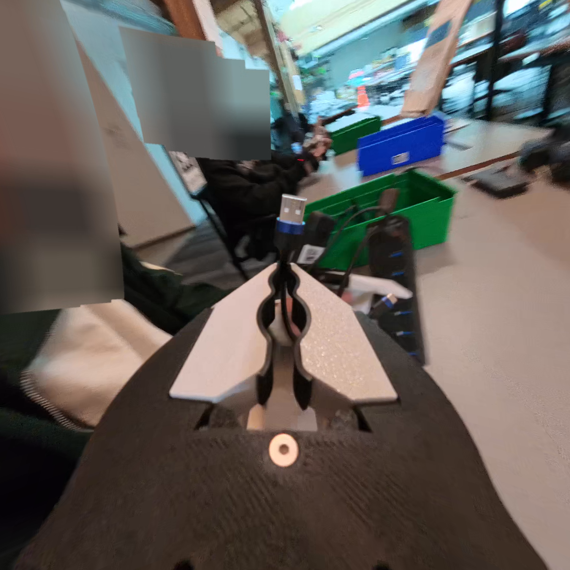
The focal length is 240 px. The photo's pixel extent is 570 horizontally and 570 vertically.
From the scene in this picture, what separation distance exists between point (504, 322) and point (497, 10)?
1548 millimetres

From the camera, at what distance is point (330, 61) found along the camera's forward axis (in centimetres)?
499.2

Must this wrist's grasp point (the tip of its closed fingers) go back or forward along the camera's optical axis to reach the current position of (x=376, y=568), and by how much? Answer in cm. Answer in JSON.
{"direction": "back", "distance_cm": 11.6}

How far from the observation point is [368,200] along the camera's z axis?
615 mm

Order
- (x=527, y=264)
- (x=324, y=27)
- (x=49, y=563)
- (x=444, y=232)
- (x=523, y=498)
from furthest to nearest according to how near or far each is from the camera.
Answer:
1. (x=324, y=27)
2. (x=444, y=232)
3. (x=527, y=264)
4. (x=523, y=498)
5. (x=49, y=563)

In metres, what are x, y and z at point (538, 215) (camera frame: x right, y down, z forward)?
(0.466, -0.128, 0.439)

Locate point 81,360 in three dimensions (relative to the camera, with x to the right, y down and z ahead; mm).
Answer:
(-225, 83, 264)

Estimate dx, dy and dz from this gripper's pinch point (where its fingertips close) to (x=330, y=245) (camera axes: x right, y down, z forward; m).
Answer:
(0.077, -0.053, 0.253)

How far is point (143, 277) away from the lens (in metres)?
0.41

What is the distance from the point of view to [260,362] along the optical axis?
0.07 meters

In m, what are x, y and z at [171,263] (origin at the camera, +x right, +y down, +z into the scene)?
(-1.545, -0.292, 3.244)

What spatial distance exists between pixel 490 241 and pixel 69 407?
65.3 cm

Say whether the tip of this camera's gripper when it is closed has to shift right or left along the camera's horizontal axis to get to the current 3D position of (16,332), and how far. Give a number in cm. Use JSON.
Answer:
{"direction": "left", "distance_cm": 24.7}

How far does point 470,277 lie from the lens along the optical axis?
38.6cm

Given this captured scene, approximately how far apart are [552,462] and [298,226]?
0.30 metres

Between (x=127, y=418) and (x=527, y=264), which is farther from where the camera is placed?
(x=527, y=264)

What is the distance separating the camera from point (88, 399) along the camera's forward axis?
25.3cm

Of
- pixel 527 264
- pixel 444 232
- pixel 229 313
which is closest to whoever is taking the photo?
pixel 229 313

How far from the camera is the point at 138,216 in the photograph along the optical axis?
3889 millimetres

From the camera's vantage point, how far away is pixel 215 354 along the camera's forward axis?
7.6 cm

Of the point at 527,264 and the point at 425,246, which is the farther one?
the point at 425,246

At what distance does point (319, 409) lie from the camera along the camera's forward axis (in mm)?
73

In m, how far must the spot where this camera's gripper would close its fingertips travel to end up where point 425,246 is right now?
0.43

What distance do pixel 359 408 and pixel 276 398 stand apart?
313mm

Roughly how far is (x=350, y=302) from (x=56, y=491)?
1.145 ft

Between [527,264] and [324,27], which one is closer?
[527,264]
